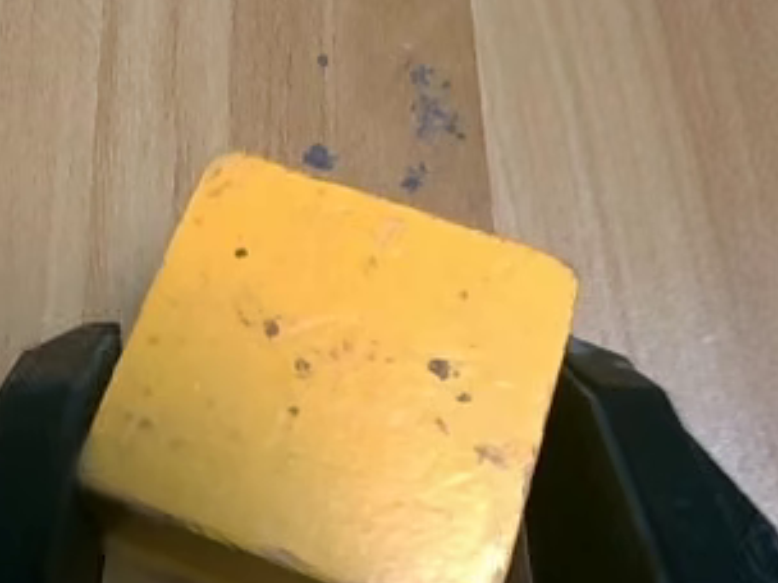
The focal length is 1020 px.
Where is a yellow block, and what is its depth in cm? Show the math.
Pixel: (316, 430)
Endpoints: (128, 341), (529, 474)
Span in the image = √((529 - 128)² + (474 - 341)²) = 422 px
Physical span ≈ 3.7 cm
Depth = focal length × physical span / span in the image = 1020 × 3.7 / 422 = 8.9 cm
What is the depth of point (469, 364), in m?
0.090
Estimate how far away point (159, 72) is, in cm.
15.4
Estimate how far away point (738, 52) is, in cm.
15.4
